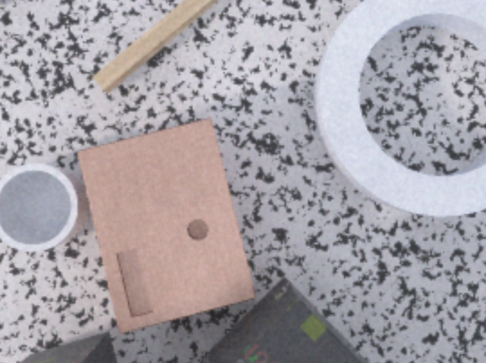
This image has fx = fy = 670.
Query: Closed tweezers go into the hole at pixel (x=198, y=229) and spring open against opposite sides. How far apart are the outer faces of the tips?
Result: 1cm
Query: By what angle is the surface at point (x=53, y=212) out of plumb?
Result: 90 degrees
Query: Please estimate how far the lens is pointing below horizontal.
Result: 89 degrees
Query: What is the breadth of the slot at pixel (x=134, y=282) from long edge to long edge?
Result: 1cm
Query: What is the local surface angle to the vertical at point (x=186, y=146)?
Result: 90 degrees
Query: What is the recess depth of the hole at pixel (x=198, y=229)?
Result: 1cm
